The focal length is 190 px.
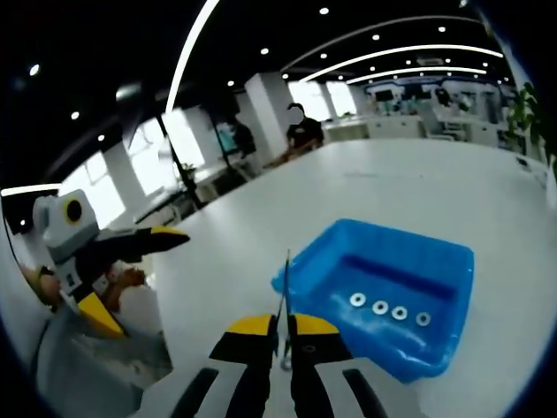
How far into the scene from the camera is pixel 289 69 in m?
3.608

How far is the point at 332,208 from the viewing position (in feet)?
1.221

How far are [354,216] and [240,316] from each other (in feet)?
0.823

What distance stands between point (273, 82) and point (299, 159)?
3440mm

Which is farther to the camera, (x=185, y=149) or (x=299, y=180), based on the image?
(x=185, y=149)

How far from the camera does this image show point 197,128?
11.893 feet

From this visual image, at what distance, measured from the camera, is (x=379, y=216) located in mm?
288

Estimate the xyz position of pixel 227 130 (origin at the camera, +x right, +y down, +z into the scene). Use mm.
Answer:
(-533, -835, 1800)

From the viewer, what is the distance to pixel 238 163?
214.6 centimetres

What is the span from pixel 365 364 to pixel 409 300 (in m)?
0.141

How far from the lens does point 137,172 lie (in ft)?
9.930

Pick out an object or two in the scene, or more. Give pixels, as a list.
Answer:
- tweezers [285,289]

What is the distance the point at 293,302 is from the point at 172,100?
13.033ft

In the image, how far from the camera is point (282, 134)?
3.689 meters

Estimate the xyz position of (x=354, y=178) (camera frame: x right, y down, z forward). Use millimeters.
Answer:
(211, -88, 484)

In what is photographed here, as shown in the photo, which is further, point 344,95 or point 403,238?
point 344,95

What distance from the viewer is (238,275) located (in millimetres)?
278

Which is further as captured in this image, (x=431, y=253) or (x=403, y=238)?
(x=403, y=238)
